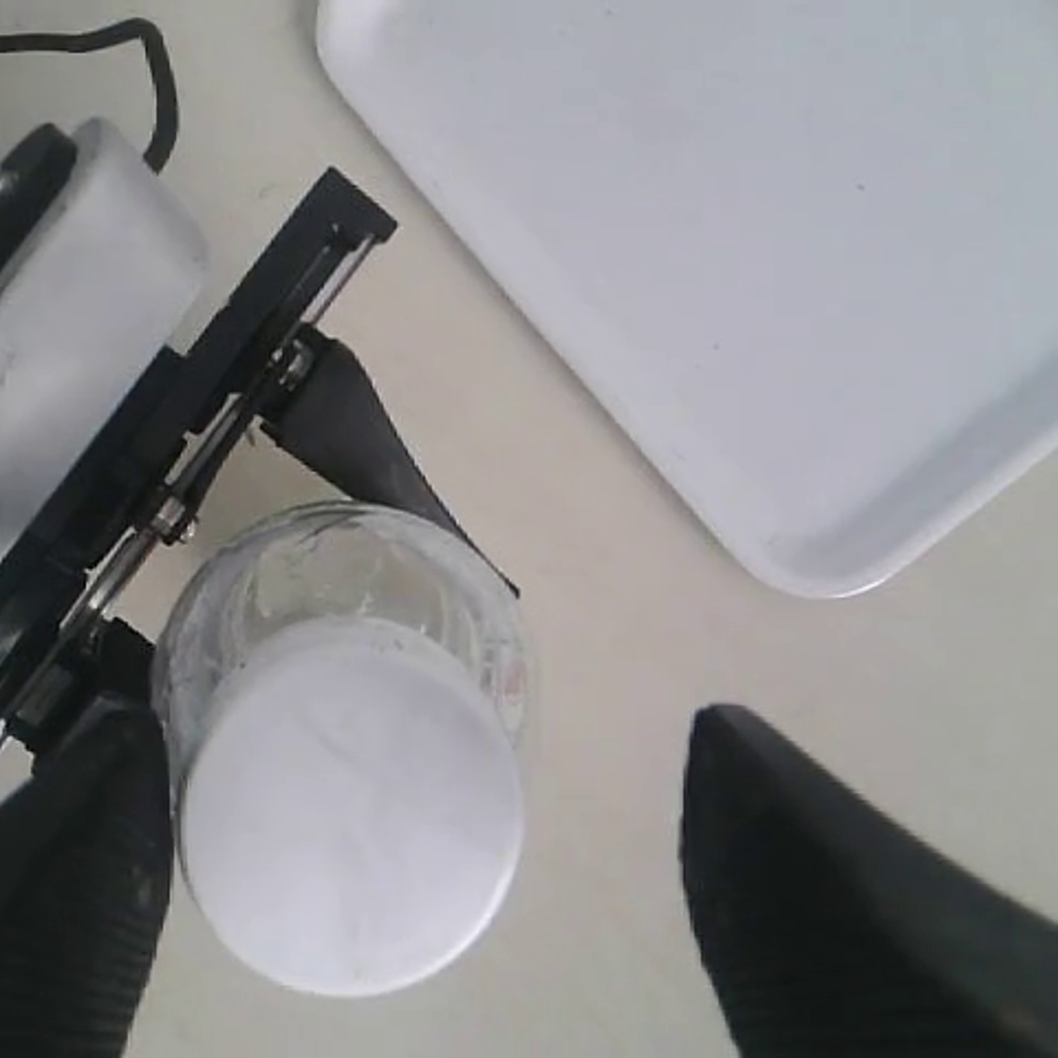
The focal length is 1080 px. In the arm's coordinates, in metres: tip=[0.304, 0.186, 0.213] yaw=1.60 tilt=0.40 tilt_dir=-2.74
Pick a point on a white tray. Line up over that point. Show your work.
White tray: at (814, 232)
Where the gripper would land: (437, 778)
Gap right in the picture: about 0.092 m
Gap up in the picture: about 0.120 m
Picture right, in the arm's axes = (cos(yaw), sin(yaw)) = (cos(1.60), sin(1.60)) = (-0.029, 1.000)
Picture up, in the arm's axes = (-sin(yaw), cos(yaw)) = (-1.000, -0.029)
Move = gap right * picture right + gap up * picture up = 0.092 * (-0.029, 1.000) + 0.120 * (-1.000, -0.029) = (-0.123, 0.089) m
Goal = tip + move = (0.304, 0.186) + (-0.123, 0.089) = (0.181, 0.275) m
Distance to move = sqrt((-0.123)^2 + 0.089^2) = 0.152 m
Lined up before moving (within 0.02 m)? 0.152 >= 0.02, so no
